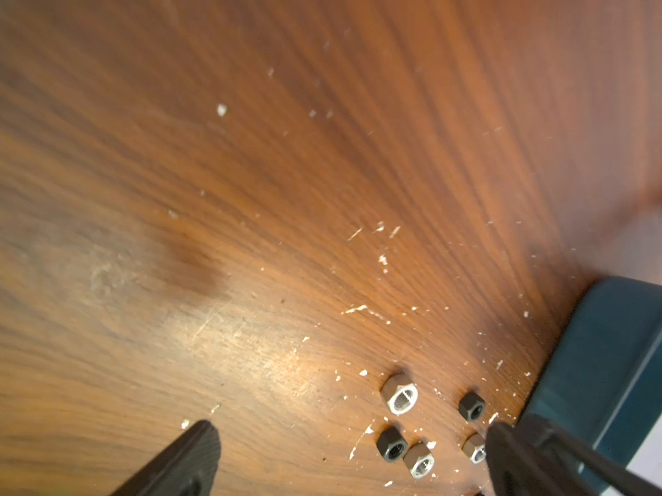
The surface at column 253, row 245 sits 0.133m from the camera.
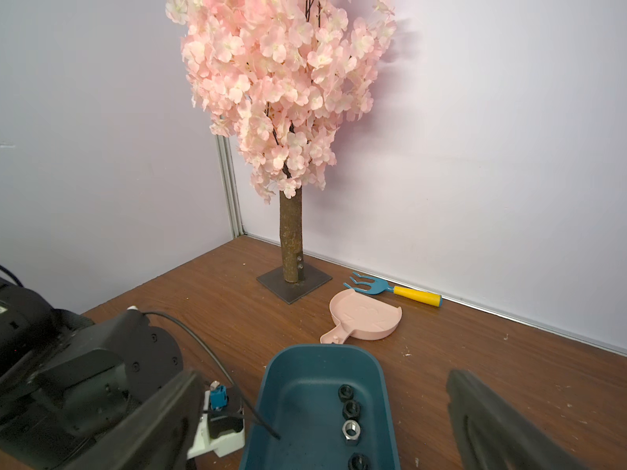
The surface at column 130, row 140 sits 0.683m from the camera.
